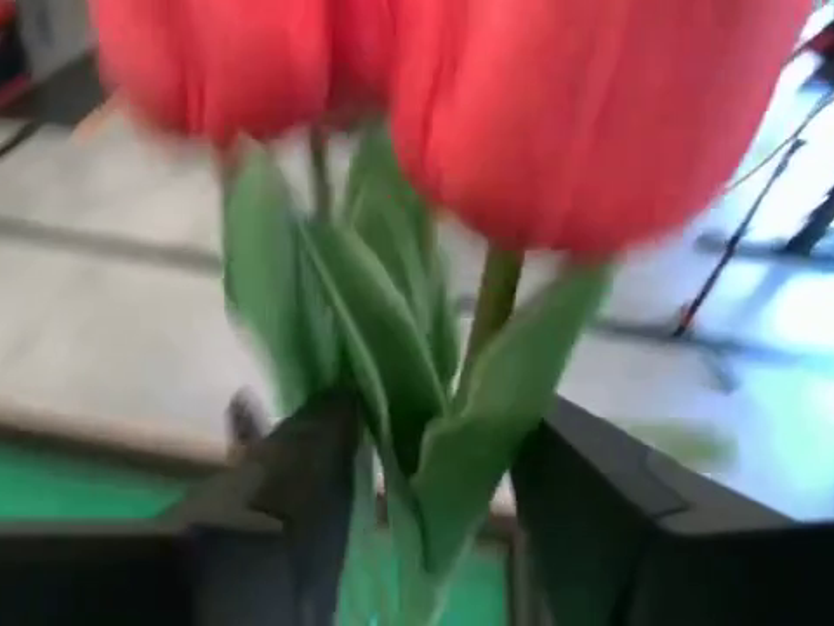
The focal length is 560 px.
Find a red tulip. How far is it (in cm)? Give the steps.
Position in the image: (579, 105)
Edge pixels: (393, 127), (754, 127)
Size in the image = 754 - 393 = 361 px
Physical size ~ 4.2 cm
Depth = focal length * physical size / size in the image = 560 * 4.2 / 361 = 6.5 cm
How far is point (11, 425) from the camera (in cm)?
38.4
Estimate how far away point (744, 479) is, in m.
1.510
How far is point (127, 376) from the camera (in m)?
1.431
